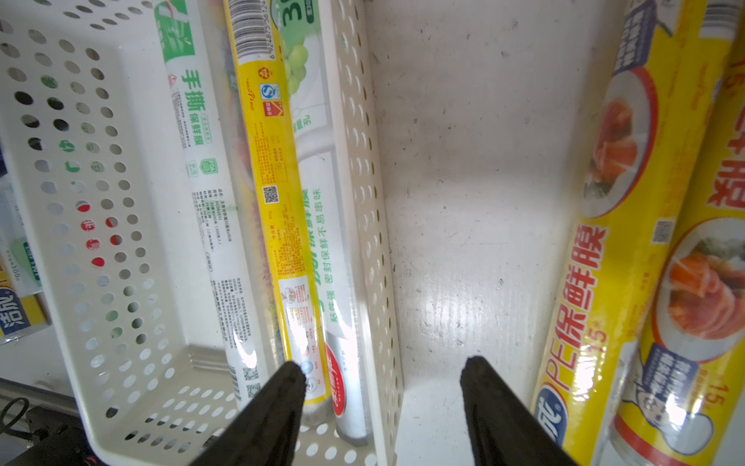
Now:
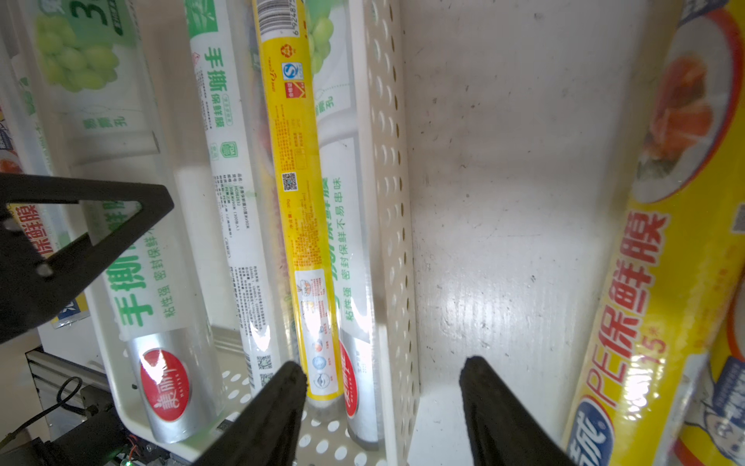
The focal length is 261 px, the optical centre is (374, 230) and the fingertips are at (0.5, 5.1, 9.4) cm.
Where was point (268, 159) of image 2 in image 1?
[247, 174]
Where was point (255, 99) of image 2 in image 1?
[233, 118]
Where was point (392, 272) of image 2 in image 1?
[371, 272]
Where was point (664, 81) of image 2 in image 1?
[602, 119]
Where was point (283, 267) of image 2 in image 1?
[266, 277]
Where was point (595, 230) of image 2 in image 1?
[552, 239]
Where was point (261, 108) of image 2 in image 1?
[239, 126]
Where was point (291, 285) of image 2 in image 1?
[275, 294]
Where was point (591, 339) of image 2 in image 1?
[549, 334]
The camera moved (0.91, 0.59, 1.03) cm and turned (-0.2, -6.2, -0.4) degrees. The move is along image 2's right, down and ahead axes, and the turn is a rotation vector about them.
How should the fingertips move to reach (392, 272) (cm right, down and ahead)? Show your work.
In image 1: (371, 272)
Lens distortion: small
Without the rotation = (371, 272) rotated by (0.2, 6.2, 0.4) degrees = (399, 271)
Disparity in x = 399 - 392 = 7 px, too small to triangulate
Estimated depth ≈ 12.9 cm
Right of the camera ≈ 0.9 cm
Down from the camera ≈ 1.9 cm
Offset = (right, down, depth) - fingertips = (0.9, 1.9, 12.9) - (0.5, 5.1, 9.4) = (0.4, -3.2, 3.5) cm
Between the fingers? no
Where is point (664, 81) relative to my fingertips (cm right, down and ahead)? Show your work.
In image 1: (602, 119)
Lens distortion: small
Without the rotation = (602, 119) rotated by (0.2, 6.2, 0.4) degrees = (659, 107)
Disparity in y = 107 - 81 = 26 px
Pixels from centre = 107 - 230 = -123 px
Depth = (focal length * move down - pixels from centre * move ahead) / disparity = (261 * 0.59 - (-123) * 1.03) / 26 = (153.99 - (-126.69)) / 26 = 280.68 / 26 = 10.8 cm
Right of the camera ≈ 12.0 cm
Down from the camera ≈ -5.8 cm
Offset = (right, down, depth) - fingertips = (12.0, -5.8, 10.8) - (0.5, 5.1, 9.4) = (11.5, -10.9, 1.4) cm
Between the fingers? no
